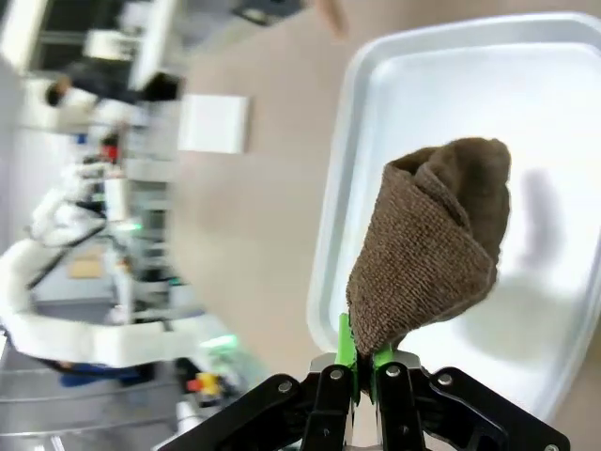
(1) What's farther from the viewpoint: the spot at pixel column 192, row 52 or the spot at pixel column 280, row 72? Reply in plain English.
Solution: Probably the spot at pixel column 192, row 52.
(2) How far are the spot at pixel column 332, row 258 and the spot at pixel column 444, row 186 from each other? No need to be exact. Reply in plain English.
Solution: ~29 cm
(3) Ranking the spot at pixel column 444, row 186 and the spot at pixel column 152, row 29 by distance from the camera, which comes out farther? Reply in plain English.
Solution: That's the spot at pixel column 152, row 29.
(4) The spot at pixel column 332, row 258 — depth? No need to be exact. Reply in plain English.
Solution: That's 40 cm.
(5) Is the spot at pixel column 140, row 200 out past 110 cm from the camera? Reply YES or NO.
Solution: YES
(6) Please report the distance between the lens and the spot at pixel column 421, row 179. No need to be exact. Reply in plain English.
Solution: Depth: 12 cm.
